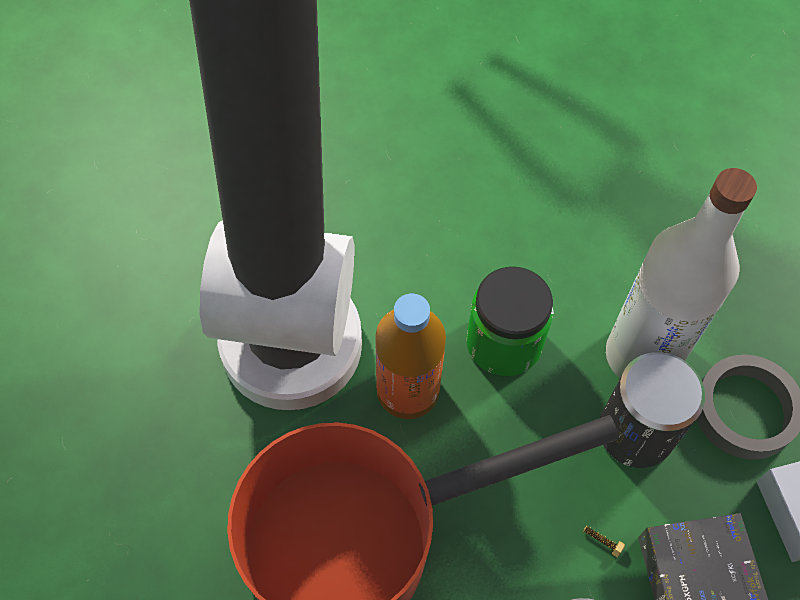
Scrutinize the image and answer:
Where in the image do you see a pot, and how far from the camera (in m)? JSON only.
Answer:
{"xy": [358, 509], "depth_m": 0.922}

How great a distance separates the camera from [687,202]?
1088mm

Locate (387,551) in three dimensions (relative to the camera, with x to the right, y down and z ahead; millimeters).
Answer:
(-11, 228, 904)

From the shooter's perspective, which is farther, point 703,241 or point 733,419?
point 733,419

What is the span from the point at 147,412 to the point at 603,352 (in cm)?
45.5

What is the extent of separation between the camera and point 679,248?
80.4 centimetres

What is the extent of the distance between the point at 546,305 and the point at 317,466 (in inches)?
10.33

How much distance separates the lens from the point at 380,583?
35.08 inches

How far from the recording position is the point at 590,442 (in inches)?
32.87

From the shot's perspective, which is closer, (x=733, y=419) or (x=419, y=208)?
(x=733, y=419)

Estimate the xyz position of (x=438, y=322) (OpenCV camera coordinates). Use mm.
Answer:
(34, 20, 871)

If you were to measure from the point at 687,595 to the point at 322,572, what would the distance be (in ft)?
1.047

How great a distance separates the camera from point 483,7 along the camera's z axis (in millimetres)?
1216

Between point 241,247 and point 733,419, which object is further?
point 733,419

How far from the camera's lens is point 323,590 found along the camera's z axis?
88.7 cm

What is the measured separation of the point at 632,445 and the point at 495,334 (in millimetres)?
159

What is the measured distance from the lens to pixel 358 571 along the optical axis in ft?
2.938

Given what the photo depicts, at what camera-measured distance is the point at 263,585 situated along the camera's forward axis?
2.916 feet

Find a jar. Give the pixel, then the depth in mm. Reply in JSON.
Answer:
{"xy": [509, 321], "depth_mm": 910}
